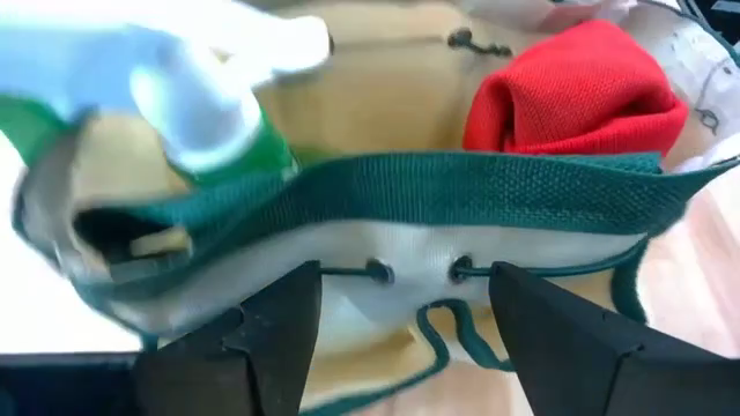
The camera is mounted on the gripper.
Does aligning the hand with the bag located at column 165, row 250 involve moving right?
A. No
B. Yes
A
